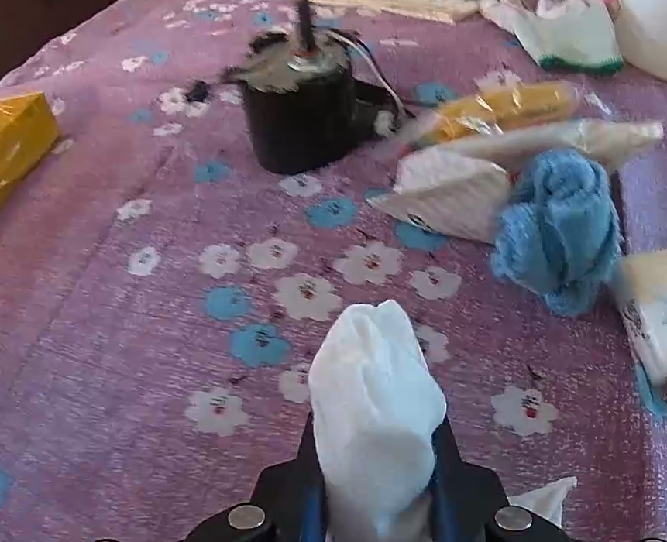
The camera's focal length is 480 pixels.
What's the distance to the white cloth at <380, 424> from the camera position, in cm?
8.8 cm
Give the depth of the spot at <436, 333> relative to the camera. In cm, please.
16.6 cm
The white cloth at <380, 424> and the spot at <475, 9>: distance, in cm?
40.3 cm
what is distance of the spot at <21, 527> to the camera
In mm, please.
133 mm
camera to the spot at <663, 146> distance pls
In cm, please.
21.9 cm
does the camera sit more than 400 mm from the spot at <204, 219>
no
